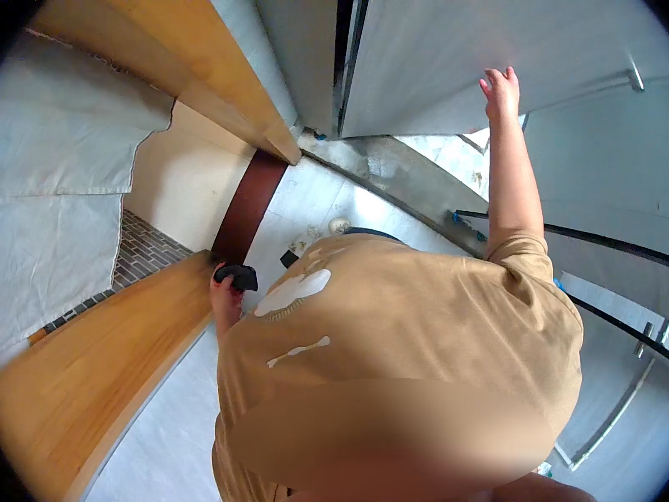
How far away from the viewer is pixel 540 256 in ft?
0.749

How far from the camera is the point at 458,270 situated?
0.717ft

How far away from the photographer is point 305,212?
128.0cm

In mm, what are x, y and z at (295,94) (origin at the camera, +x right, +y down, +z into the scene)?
(-133, -525, 741)

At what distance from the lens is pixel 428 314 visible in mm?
190

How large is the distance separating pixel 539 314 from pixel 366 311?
15.6 cm

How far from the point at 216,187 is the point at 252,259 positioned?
476 millimetres

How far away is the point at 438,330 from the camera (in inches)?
6.98

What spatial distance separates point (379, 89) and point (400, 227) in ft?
2.799

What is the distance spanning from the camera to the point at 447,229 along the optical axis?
1.148 metres

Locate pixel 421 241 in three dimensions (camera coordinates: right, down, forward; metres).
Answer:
(0.450, -0.052, 1.283)

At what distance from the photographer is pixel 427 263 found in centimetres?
22.4

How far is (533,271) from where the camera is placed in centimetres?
20.8

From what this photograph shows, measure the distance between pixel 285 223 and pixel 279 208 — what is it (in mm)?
82

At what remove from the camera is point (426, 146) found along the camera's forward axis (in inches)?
41.32

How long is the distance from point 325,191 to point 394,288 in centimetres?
110.5

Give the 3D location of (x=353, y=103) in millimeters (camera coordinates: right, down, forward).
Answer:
(45, -374, 575)
